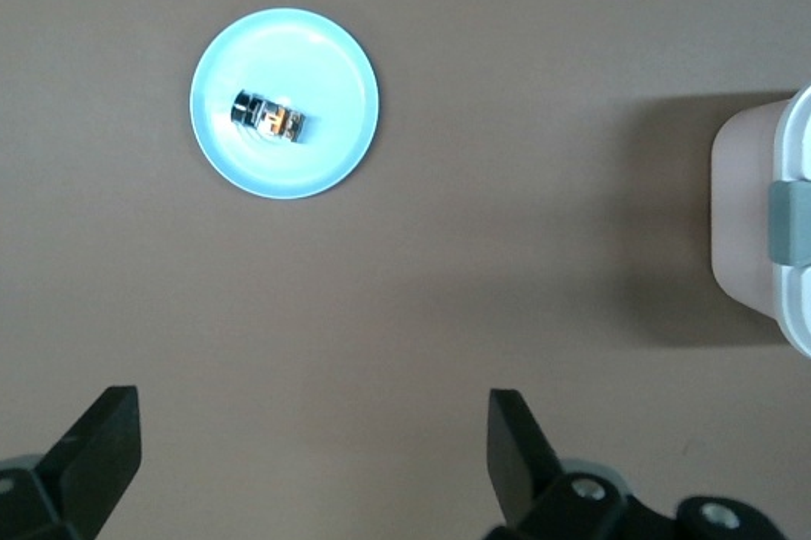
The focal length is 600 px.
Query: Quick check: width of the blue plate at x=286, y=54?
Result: ~7.4 inches
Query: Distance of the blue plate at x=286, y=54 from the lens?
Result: ~23.4 inches
